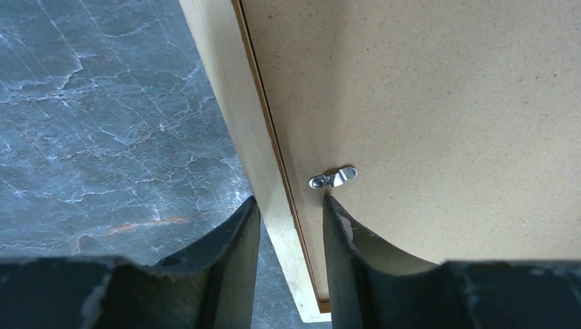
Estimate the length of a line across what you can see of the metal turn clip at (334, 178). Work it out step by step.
True size ≈ 2.4 cm
Edges: (309, 187), (357, 171)
Apparent size = √((357 - 309)² + (187 - 171)²) = 51 px
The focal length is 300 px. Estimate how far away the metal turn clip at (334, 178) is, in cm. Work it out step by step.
Depth = focal length · true size / apparent size = 300 · 2.4 / 51 = 14.1 cm
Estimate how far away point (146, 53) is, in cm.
11.1
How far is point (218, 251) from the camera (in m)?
0.080
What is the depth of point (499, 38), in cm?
9.9
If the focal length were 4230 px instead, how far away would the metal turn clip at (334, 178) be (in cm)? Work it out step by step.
Depth = focal length · true size / apparent size = 4230 · 2.4 / 51 = 199.1 cm
